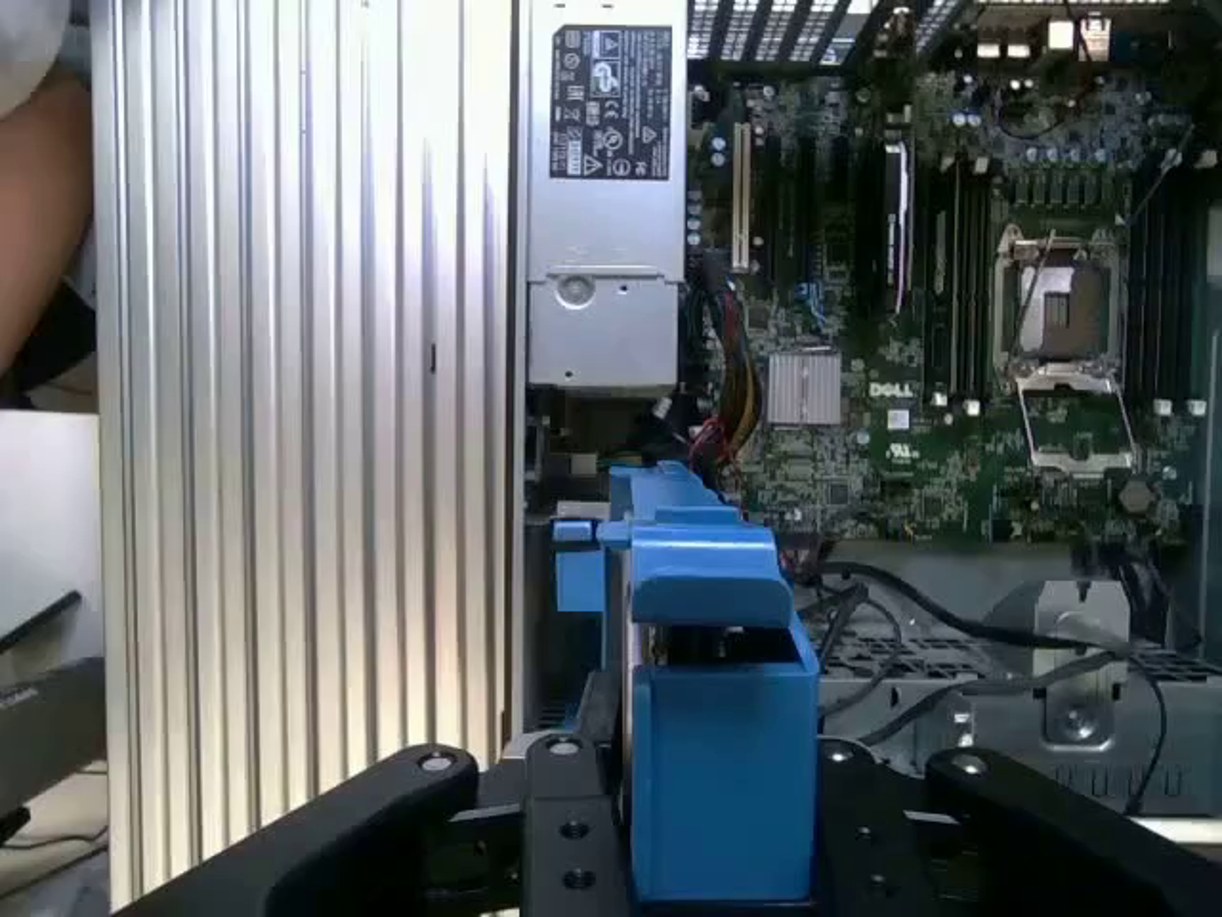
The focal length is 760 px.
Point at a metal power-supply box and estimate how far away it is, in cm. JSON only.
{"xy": [608, 62], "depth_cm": 31.1}
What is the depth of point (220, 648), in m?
0.475
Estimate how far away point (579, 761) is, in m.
0.108
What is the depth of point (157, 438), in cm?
47.1
